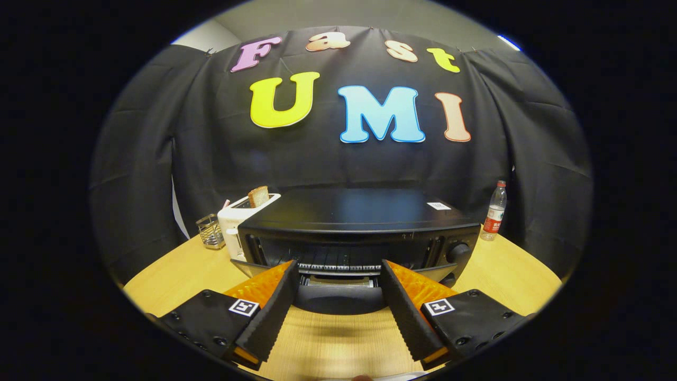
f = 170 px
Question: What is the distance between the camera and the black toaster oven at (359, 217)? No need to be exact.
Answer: ~22 cm

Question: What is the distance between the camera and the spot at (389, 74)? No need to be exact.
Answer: ~53 cm

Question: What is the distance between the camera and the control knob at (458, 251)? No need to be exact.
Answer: ~17 cm

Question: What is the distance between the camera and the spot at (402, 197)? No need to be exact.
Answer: ~32 cm

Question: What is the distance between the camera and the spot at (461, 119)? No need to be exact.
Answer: ~58 cm

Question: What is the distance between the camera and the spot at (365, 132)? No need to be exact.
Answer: ~58 cm

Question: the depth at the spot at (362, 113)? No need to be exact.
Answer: ~57 cm

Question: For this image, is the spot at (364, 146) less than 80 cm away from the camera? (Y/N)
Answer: Y

